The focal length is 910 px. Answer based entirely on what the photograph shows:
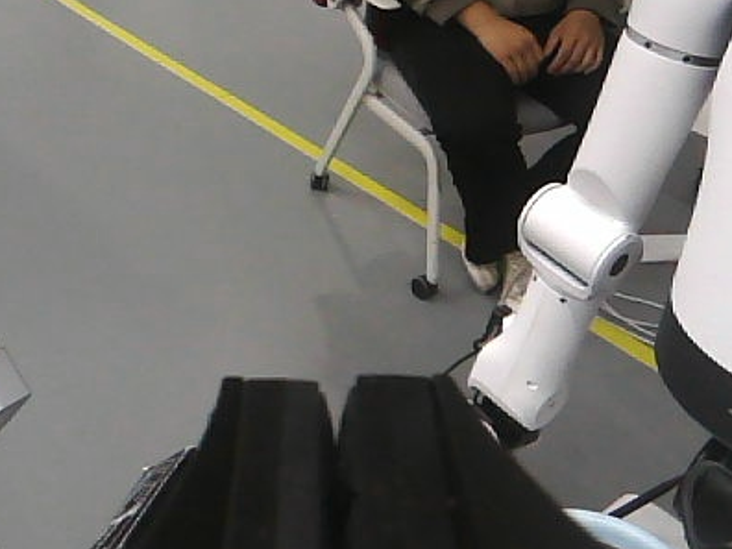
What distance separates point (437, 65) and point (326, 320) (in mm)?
588

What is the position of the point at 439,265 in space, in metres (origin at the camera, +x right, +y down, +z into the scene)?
(0.174, -0.022, 2.178)

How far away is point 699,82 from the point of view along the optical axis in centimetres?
72.3

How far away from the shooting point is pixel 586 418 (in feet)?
5.992

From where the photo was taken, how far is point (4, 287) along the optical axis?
6.320ft

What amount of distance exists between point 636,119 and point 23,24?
9.403ft

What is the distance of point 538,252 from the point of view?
849 mm

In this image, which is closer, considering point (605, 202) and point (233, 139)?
point (605, 202)

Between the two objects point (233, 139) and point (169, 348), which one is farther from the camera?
point (233, 139)

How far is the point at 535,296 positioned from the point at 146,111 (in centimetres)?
205.2

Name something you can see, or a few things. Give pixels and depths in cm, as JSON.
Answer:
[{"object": "chair", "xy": [379, 82], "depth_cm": 205.1}, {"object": "basket", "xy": [633, 535], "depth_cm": 60.1}]

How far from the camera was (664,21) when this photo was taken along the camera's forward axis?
69.8 cm

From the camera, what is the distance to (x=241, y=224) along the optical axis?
2229 mm

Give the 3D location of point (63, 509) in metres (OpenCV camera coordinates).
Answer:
(-0.487, 0.377, 1.493)

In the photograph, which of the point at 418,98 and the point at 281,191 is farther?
the point at 281,191

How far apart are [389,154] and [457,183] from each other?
29.53 inches

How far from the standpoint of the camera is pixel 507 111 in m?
1.767

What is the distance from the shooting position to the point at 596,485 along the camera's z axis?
5.530 ft
